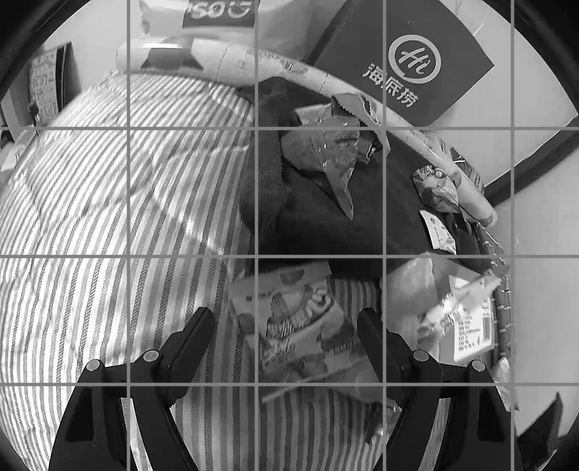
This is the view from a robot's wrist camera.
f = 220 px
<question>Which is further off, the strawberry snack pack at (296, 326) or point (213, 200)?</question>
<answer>point (213, 200)</answer>
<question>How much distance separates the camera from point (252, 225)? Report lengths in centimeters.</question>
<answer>11.3 centimetres</answer>
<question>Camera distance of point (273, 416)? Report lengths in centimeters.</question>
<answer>10.4 centimetres</answer>
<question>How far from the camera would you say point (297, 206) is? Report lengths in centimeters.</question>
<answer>12.3 centimetres</answer>
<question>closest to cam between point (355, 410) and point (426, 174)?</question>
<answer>point (355, 410)</answer>
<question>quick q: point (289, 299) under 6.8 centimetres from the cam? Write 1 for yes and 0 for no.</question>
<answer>0</answer>
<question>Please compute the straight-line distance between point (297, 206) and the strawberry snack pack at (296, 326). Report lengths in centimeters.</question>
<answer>6.5 centimetres</answer>
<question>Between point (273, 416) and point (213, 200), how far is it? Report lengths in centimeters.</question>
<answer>14.7 centimetres</answer>
